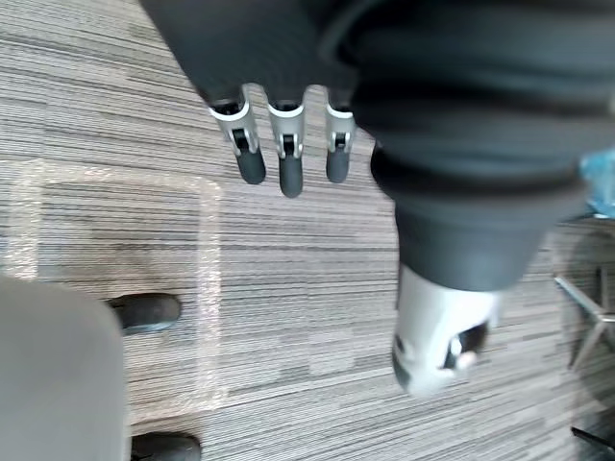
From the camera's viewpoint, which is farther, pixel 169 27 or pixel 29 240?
pixel 29 240

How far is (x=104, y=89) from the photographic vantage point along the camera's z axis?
51.2cm

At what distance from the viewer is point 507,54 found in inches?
1.50

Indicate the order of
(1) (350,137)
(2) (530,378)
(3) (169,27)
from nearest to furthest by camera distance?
1. (3) (169,27)
2. (1) (350,137)
3. (2) (530,378)

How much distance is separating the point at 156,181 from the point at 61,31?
294 millimetres

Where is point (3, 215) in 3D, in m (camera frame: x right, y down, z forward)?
(-0.482, -0.035, 0.440)

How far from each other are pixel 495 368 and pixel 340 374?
1.661 ft

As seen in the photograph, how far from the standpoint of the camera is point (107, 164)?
0.504m

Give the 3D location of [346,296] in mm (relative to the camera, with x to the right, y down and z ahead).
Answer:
(69, 132, 664)

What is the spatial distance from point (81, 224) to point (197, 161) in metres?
0.219

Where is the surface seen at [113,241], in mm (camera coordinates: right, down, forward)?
(-346, 5, 497)

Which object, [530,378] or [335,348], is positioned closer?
[335,348]

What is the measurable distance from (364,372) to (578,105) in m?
0.703

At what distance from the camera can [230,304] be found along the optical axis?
0.562 m

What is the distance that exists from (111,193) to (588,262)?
154.5cm

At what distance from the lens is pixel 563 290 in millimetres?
1026

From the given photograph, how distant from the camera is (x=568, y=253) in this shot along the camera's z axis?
107.3cm

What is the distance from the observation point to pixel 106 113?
1.671 feet

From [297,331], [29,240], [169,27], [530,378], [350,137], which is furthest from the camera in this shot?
[530,378]

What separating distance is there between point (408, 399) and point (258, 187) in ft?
1.997

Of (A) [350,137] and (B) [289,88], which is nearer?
(B) [289,88]

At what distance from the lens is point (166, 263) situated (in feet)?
1.726

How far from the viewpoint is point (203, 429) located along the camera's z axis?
1.700 feet
